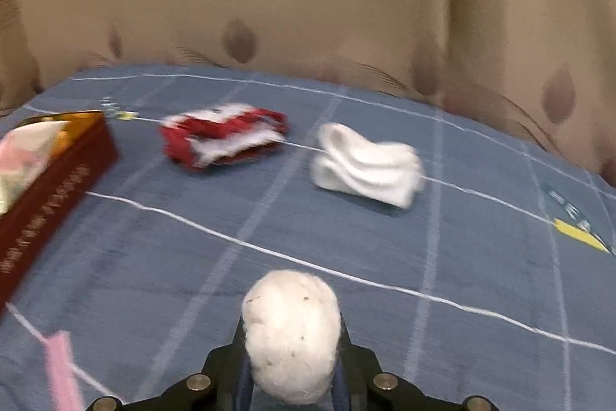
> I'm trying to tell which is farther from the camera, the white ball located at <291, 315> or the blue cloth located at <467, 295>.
the blue cloth
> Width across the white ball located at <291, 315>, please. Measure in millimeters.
30 mm
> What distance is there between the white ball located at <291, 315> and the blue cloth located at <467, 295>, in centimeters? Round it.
14 cm
